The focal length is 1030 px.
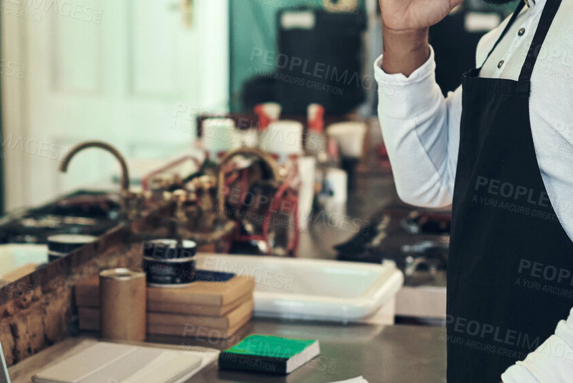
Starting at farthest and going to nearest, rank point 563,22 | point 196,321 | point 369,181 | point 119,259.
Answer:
point 369,181 → point 119,259 → point 196,321 → point 563,22

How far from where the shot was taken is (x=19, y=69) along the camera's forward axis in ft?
7.21

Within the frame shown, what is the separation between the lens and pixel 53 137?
94.6 inches

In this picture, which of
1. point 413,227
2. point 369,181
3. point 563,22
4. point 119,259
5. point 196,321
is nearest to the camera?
point 563,22

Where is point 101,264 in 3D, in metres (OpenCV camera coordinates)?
(-0.43, 0.17, 2.37)

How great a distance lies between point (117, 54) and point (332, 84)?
1.56 meters

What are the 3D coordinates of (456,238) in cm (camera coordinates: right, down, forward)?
(27, 7, 168)

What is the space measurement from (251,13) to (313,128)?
1.52 metres

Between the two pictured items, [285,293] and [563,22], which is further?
[285,293]

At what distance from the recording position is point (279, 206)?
305cm

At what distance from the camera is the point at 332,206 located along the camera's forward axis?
3414 millimetres

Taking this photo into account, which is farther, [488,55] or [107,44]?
[107,44]

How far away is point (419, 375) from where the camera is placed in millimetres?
1951

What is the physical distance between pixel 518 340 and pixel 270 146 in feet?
5.79

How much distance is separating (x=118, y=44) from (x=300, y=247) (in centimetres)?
97

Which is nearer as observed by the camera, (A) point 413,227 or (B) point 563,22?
(B) point 563,22

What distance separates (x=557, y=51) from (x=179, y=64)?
2.92m

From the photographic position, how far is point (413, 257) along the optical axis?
2.84 m

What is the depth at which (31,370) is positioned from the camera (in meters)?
1.86

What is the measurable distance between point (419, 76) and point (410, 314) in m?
0.96

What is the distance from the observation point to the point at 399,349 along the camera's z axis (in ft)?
6.94

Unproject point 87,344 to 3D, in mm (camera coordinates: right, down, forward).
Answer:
(-388, 296, 2018)

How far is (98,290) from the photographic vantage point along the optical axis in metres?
2.08
